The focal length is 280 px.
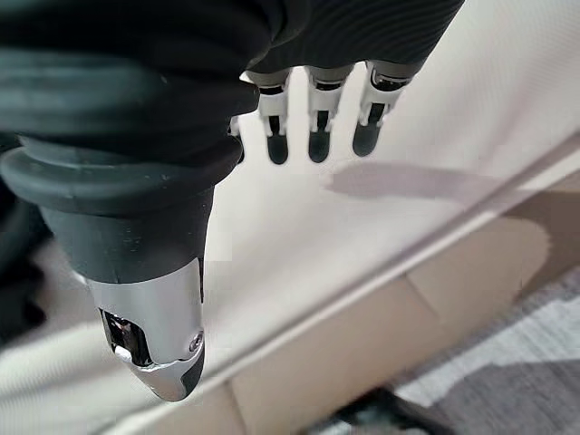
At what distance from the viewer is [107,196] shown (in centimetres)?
5.0

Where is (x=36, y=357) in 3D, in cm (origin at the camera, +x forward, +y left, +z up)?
(19.7, 16.7, -8.7)

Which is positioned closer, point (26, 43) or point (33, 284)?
point (26, 43)

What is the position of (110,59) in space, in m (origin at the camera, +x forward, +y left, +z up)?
(0.041, 0.024, 0.025)

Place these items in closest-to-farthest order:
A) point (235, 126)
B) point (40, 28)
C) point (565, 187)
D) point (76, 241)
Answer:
point (40, 28) → point (76, 241) → point (235, 126) → point (565, 187)

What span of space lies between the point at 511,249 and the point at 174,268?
0.334 metres

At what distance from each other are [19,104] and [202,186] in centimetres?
3.0

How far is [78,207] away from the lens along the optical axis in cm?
5.1

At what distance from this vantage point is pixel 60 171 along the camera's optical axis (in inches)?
1.94

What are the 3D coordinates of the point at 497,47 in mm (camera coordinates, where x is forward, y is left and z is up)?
(189, -146, 123)

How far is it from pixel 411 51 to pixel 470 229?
253 mm

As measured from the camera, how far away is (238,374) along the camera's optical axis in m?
0.295

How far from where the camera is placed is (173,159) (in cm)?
5.5

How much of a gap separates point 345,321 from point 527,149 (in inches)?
8.60

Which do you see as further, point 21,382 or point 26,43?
point 21,382

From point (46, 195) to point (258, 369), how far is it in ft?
0.939

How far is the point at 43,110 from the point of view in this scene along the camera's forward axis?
0.042m

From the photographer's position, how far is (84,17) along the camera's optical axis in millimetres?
37

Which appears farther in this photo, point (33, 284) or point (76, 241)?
point (33, 284)

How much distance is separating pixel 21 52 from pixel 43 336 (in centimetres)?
21.8

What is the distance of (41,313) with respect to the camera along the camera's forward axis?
185mm

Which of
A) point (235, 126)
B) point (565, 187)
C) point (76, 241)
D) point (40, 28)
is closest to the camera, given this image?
point (40, 28)

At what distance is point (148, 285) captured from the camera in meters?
0.066
